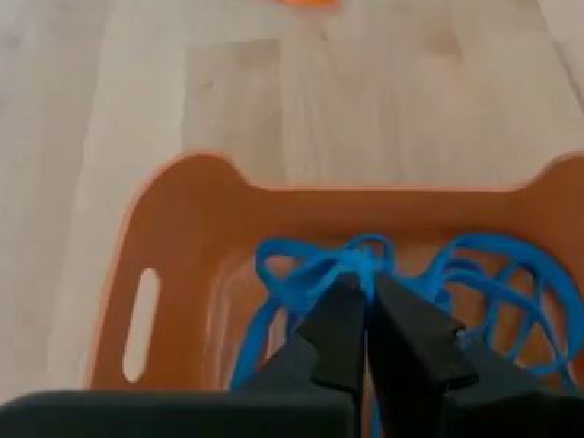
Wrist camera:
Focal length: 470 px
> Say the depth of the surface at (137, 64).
249 mm.
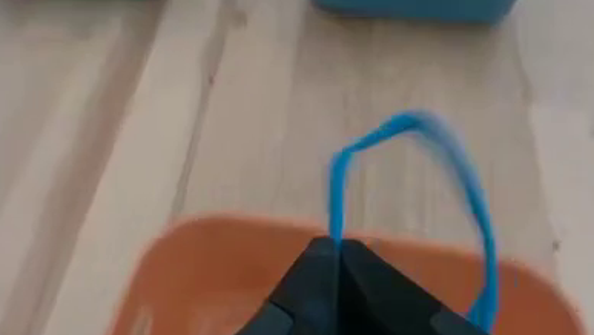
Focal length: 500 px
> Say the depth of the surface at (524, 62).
315 mm.
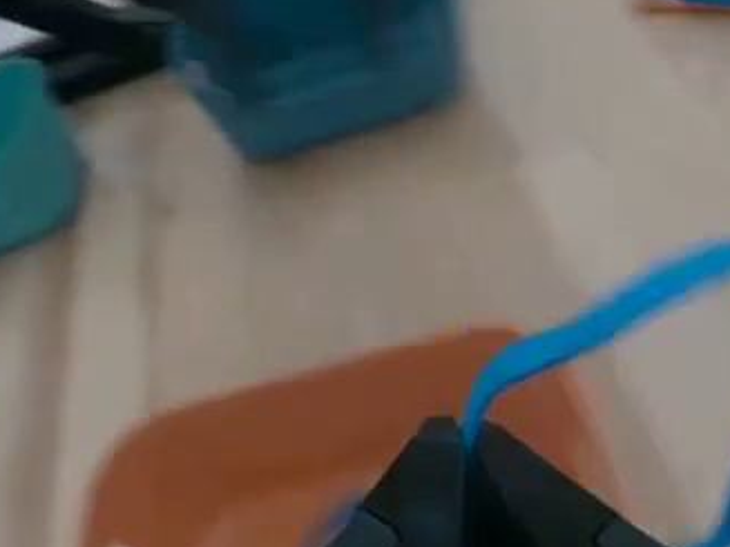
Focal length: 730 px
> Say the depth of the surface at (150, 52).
509 mm.
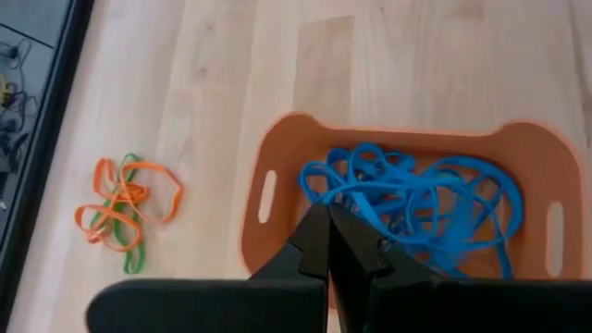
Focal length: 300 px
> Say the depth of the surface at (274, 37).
271 mm.
